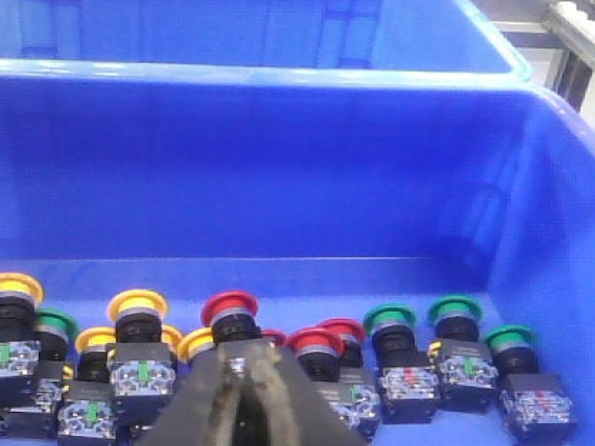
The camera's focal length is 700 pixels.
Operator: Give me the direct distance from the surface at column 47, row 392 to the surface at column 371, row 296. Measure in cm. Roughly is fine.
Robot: 26 centimetres
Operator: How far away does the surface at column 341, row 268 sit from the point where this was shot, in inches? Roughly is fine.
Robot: 23 inches
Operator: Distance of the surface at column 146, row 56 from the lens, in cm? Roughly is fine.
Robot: 78 centimetres
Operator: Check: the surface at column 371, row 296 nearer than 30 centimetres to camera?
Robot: No
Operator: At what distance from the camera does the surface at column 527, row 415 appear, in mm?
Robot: 451 millimetres
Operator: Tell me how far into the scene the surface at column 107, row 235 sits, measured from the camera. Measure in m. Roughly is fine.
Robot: 0.52 metres
